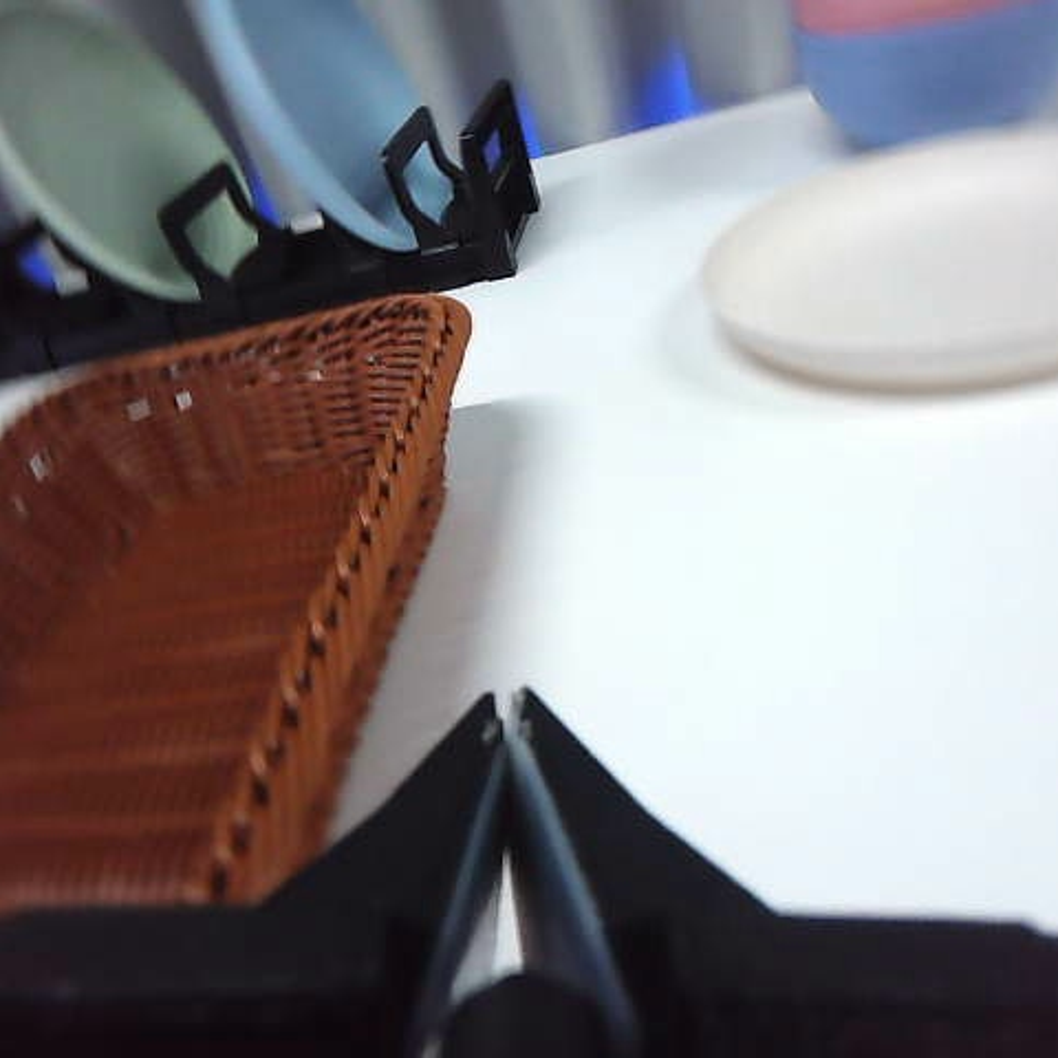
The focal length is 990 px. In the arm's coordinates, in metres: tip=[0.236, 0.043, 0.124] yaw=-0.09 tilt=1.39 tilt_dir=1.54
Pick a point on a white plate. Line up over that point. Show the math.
White plate: pixel (953, 256)
Where the gripper would land: below the picture
Error right in the picture ≈ 0.167 m
Error up in the picture ≈ 0.327 m
Picture right, in the arm's axes = (cos(yaw), sin(yaw)) = (cos(-0.09), sin(-0.09)) = (0.996, -0.090)
Picture up, in the arm's axes = (-sin(yaw), cos(yaw)) = (0.090, 0.996)
Move = error right * picture right + error up * picture up = 0.167 * (0.996, -0.090) + 0.327 * (0.090, 0.996) = (0.196, 0.311) m
Goal = tip + move = (0.236, 0.043) + (0.196, 0.311) = (0.432, 0.354) m
Distance to move = sqrt(0.196^2 + 0.311^2) = 0.368 m
Lined up to begin with (within 0.02 m)? 0.368 >= 0.02, so no
